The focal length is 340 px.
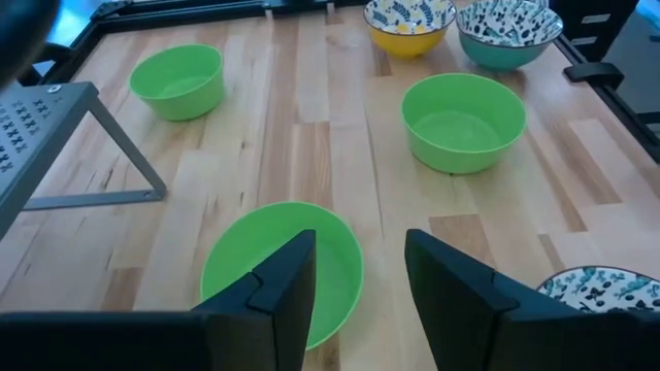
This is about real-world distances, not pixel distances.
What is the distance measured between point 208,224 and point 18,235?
0.659 ft

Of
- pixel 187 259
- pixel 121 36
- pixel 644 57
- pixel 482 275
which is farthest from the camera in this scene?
pixel 644 57

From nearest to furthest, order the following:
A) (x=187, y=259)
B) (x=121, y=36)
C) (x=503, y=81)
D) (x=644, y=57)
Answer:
(x=187, y=259) < (x=503, y=81) < (x=121, y=36) < (x=644, y=57)

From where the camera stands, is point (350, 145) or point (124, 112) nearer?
point (350, 145)

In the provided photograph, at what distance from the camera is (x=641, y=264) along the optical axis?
0.875 ft

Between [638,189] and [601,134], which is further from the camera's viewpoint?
[601,134]

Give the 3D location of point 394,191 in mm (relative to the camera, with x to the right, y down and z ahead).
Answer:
(62, 2, 333)

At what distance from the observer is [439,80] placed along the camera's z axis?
1.202 ft

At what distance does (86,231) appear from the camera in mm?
335

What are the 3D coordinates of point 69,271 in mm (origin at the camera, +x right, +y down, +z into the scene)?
(-245, 77, 308)

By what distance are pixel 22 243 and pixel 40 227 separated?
2.1 cm

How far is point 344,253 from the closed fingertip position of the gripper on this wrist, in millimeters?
173

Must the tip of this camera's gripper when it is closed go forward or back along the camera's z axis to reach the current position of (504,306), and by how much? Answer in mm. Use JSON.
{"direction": "back", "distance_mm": 50}

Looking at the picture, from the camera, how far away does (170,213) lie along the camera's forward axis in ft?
1.115

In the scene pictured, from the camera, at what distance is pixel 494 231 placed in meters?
0.296

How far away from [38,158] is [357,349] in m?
0.251

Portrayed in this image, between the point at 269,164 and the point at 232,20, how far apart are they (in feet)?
1.206

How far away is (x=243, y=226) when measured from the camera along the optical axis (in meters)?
0.279

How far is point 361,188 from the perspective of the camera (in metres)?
0.338

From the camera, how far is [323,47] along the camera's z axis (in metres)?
0.506

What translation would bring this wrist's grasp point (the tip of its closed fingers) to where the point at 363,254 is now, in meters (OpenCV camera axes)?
(0.017, 0.038, 0.185)

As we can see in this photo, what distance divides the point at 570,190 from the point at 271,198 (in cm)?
29.0

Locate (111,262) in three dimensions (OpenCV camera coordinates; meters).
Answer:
(-0.207, 0.069, 0.311)

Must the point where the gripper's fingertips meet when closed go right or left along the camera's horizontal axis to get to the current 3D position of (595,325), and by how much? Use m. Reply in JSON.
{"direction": "right", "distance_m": 0.021}

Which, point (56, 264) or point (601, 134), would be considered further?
point (601, 134)

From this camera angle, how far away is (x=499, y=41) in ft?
1.480

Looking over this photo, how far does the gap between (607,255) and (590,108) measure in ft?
0.633
